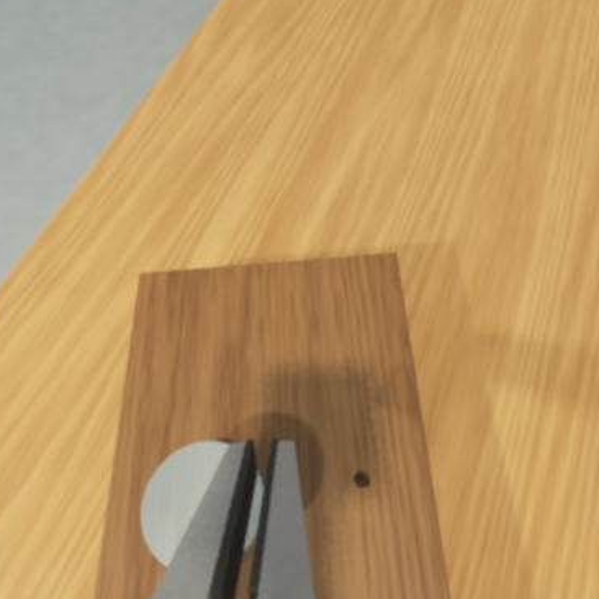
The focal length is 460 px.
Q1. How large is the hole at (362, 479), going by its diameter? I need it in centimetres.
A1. 0.5 centimetres

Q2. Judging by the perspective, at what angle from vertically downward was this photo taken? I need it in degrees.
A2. 30°

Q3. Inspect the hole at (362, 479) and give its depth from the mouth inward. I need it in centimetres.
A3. 0.4 centimetres

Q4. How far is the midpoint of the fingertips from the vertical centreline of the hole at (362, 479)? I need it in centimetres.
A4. 2.2 centimetres

